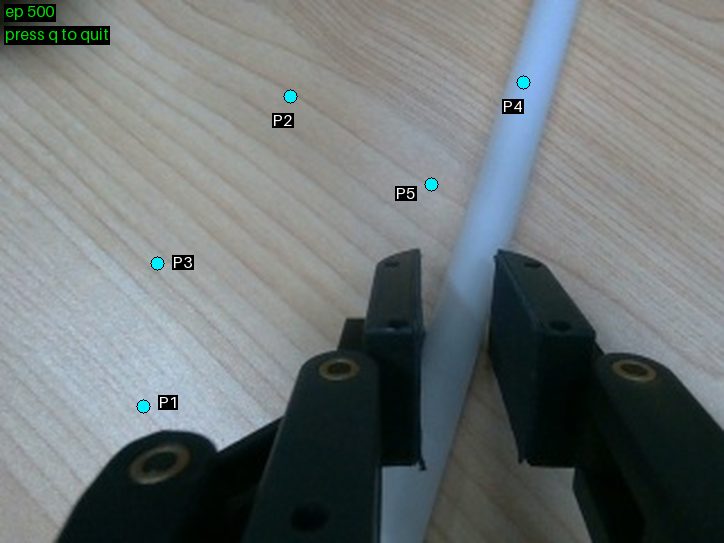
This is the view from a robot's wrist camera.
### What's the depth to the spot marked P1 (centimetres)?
Roughly 11.1 centimeters.

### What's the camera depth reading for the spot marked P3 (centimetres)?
Roughly 12.0 centimeters.

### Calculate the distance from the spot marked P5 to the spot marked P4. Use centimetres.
Roughly 3.5 centimeters.

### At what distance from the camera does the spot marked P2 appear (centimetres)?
Roughly 13.1 centimeters.

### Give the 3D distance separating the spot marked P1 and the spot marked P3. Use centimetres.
Roughly 3.2 centimeters.

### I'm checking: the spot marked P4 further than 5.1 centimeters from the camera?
Yes.

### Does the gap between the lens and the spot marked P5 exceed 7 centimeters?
Yes.

